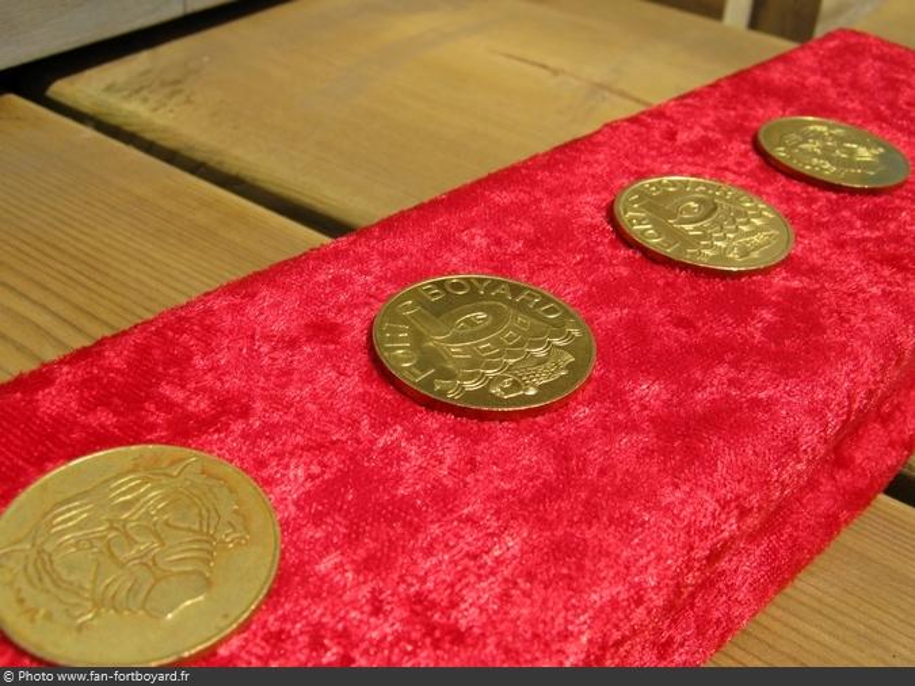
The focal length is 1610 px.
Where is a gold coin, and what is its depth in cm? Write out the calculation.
Position in the image: (483, 345)
Endpoints: (372, 331), (591, 355)
Size in the image = √((591 - 372)² + (355 - 331)²) = 220 px
Real size ≈ 3.4 cm
Distance from the camera = focal length × real size / size in the image = 1610 × 3.4 / 220 = 24.9 cm
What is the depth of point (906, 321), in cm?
26.9
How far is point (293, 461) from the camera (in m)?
0.224
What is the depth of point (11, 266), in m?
0.289
